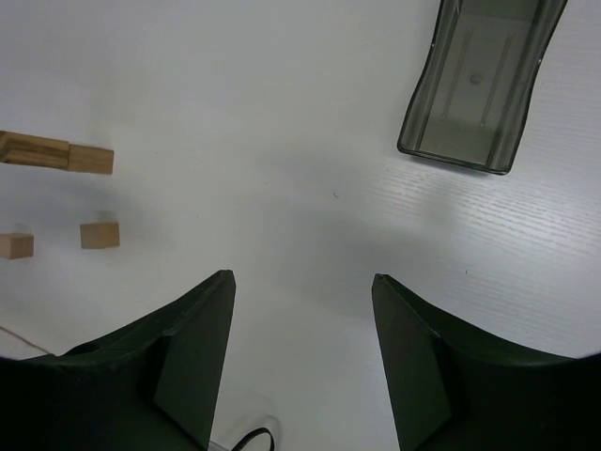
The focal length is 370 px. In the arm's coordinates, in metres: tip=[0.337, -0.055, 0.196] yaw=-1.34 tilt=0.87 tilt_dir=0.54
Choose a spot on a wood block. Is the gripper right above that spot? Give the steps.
Wood block: at (99, 235)
Going straight down, the gripper lands at: (377, 243)
Offset right in the image ≈ -0.319 m
Offset up in the image ≈ 0.004 m
Image right, in the arm's axes = (cos(yaw), sin(yaw)) = (cos(-1.34), sin(-1.34)) = (0.229, -0.973)
Image up, in the arm's axes = (-sin(yaw), cos(yaw)) = (0.973, 0.229)
Move = offset right × image right + offset up × image up = -0.319 × (0.229, -0.973) + 0.004 × (0.973, 0.229) = (-0.069, 0.311) m
New position = tip + move = (0.337, -0.055) + (-0.069, 0.311) = (0.268, 0.256) m
Distance to move = √((-0.069)² + 0.311²) = 0.319 m
Lined up (within 0.02 m)? 0.319 ≥ 0.02, so no
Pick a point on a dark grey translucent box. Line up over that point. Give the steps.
Dark grey translucent box: at (468, 107)
Going straight down, the gripper lands at: (377, 243)
Offset right in the image ≈ 0.078 m
Offset up in the image ≈ 0.119 m
Image right, in the arm's axes = (cos(yaw), sin(yaw)) = (cos(-1.34), sin(-1.34)) = (0.229, -0.973)
Image up, in the arm's axes = (-sin(yaw), cos(yaw)) = (0.973, 0.229)
Move = offset right × image right + offset up × image up = 0.078 × (0.229, -0.973) + 0.119 × (0.973, 0.229) = (0.134, -0.049) m
New position = tip + move = (0.337, -0.055) + (0.134, -0.049) = (0.471, -0.104) m
Distance to move = √(0.134² + (-0.049)²) = 0.143 m
Already lined up (within 0.02 m)? 0.143 ≥ 0.02, so no
